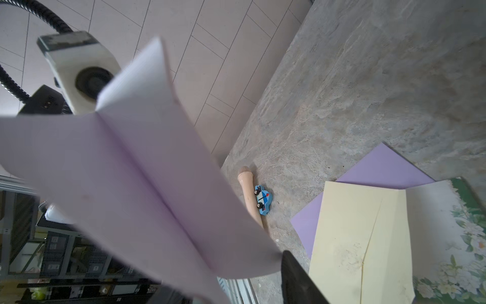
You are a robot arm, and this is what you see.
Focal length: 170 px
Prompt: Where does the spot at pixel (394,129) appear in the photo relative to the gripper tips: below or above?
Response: above

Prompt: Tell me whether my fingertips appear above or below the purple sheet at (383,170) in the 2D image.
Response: below

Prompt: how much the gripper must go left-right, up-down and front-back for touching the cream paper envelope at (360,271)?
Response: right by 192 millimeters, then down by 163 millimeters, then forward by 97 millimeters

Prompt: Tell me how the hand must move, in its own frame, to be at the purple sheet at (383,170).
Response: right by 242 millimeters, then down by 44 millimeters, then forward by 175 millimeters

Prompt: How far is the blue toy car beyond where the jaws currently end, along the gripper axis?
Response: ~313 millimeters

